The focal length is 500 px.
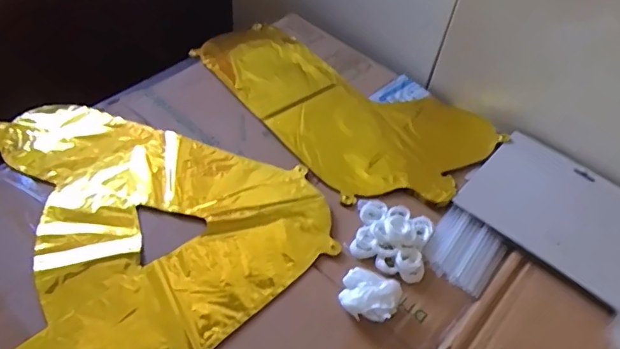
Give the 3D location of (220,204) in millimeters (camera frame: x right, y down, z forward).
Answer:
(-96, 32, 533)

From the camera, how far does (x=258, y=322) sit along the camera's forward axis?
0.45m

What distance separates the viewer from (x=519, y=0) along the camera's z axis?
586mm

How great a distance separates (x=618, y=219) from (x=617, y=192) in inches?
1.66

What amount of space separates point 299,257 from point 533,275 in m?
0.24

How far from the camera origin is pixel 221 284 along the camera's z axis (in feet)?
1.55

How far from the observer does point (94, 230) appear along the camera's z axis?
0.50 m

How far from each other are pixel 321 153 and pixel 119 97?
0.898ft

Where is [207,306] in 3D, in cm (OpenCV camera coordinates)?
(-9.4, 12.2, 45.7)

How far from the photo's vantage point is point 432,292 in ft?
1.62

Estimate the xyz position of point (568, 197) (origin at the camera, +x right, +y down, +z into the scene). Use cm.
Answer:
(30.2, 2.6, 58.0)

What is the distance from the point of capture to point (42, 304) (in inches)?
17.80

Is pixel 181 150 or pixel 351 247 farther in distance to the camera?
pixel 181 150

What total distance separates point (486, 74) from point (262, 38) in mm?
324

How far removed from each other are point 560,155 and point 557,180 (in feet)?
0.15

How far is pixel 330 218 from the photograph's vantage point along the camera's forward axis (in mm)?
530

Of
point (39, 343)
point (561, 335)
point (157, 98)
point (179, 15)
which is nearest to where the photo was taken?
point (39, 343)

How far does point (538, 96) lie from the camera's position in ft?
2.11

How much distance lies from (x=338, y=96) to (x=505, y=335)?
0.36 metres

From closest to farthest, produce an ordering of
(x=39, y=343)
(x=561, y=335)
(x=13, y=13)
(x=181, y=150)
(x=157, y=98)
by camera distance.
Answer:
(x=39, y=343)
(x=561, y=335)
(x=181, y=150)
(x=157, y=98)
(x=13, y=13)

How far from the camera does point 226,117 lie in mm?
622

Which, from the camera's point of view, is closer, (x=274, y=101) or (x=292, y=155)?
(x=292, y=155)

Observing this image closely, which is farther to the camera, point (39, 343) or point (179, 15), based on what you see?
point (179, 15)
